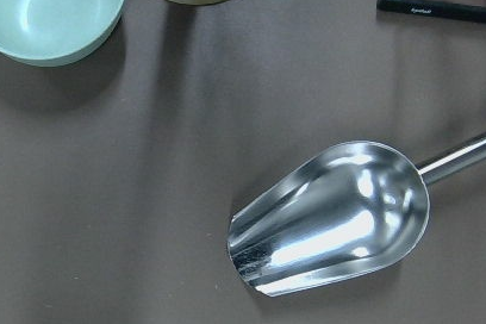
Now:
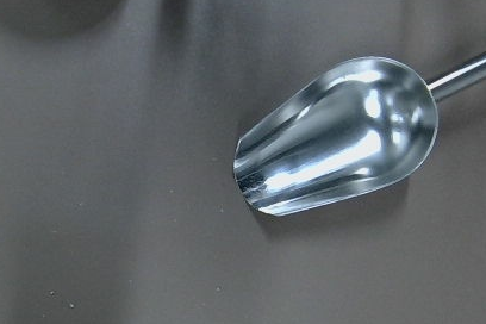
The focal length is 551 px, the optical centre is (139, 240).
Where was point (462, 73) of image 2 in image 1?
[453, 158]
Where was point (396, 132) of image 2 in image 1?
[388, 213]
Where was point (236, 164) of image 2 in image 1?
[231, 241]
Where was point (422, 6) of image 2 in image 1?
[414, 82]
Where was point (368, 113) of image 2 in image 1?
[361, 192]
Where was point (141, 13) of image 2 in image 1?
[136, 89]
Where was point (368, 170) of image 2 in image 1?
[362, 251]
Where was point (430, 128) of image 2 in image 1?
[422, 210]
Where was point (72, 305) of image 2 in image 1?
out of view
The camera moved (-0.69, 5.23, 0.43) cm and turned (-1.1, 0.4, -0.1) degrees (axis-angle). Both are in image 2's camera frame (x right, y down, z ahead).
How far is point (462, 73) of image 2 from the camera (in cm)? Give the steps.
Match in image 1: (453, 158)
Lens distortion: small
Corrected for the turn = (453, 158) rotated by (1.1, -0.4, 0.1) degrees = (449, 148)
Parallax in y = 148 − 73 = 75 px
Pixels from centre = 148 − 240 = -92 px
Depth = (focal length × move down − pixels from centre × move ahead) ÷ parallax = (551 × 5.23 − (-92) × 0.43) ÷ 75 = (2881.73 − (-39.56)) ÷ 75 = 2921.29 ÷ 75 = 39.0 cm
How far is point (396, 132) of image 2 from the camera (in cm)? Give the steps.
Match in image 1: (388, 213)
Lens distortion: small
Corrected for the turn = (388, 213) rotated by (1.1, -0.4, 0.1) degrees = (384, 203)
Parallax in y = 203 − 132 = 71 px
Pixels from centre = 203 − 240 = -37 px
Depth = (focal length × move down − pixels from centre × move ahead) ÷ parallax = (551 × 5.23 − (-37) × 0.43) ÷ 71 = (2881.73 − (-15.91)) ÷ 71 = 2897.64 ÷ 71 = 40.8 cm
